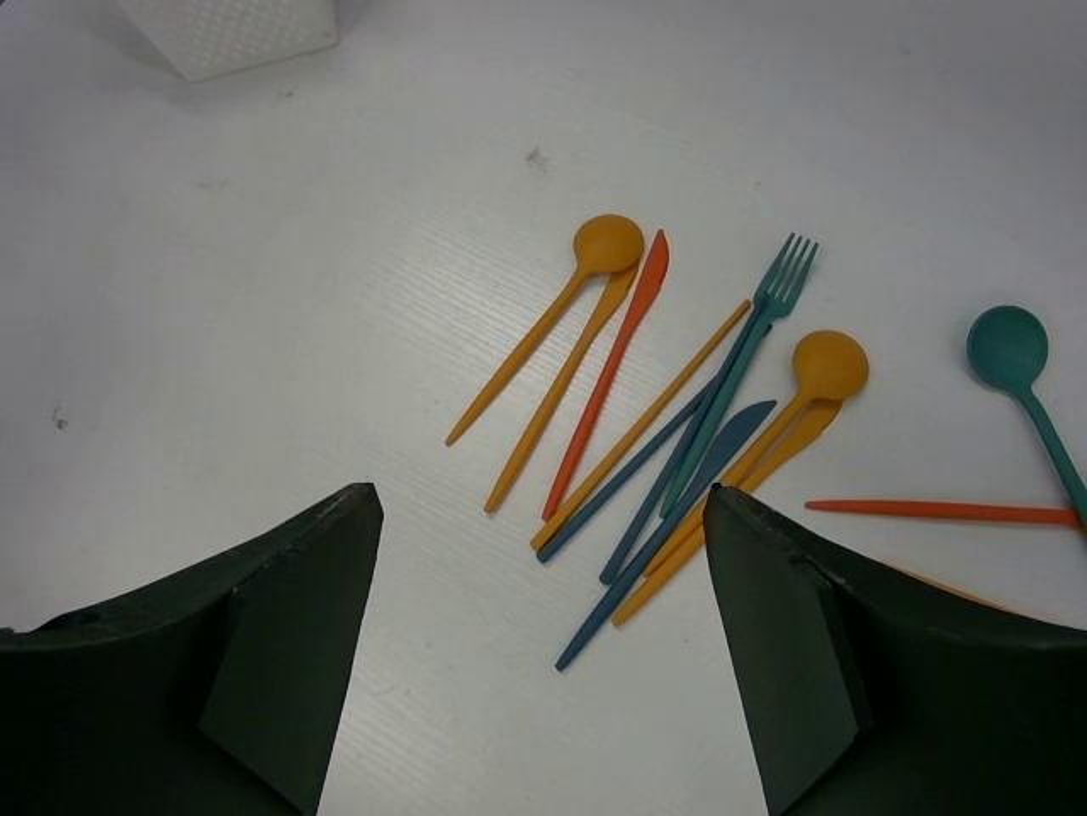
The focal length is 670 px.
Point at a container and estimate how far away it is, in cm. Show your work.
Pixel: (230, 31)
Edges: (150, 40), (337, 40)
Span in the image = 337 - 150 = 187 px
Actual span ≈ 12.3 cm
Depth = focal length * actual span / span in the image = 670 * 12.3 / 187 = 44.1 cm
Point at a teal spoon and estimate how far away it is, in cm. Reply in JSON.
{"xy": [1011, 345], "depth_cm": 35.2}
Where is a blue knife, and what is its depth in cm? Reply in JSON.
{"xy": [680, 512], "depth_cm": 36.2}
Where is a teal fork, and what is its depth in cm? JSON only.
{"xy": [773, 281], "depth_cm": 38.9}
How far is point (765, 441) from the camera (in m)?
0.362
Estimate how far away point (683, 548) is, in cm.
35.5
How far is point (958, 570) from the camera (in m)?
0.337
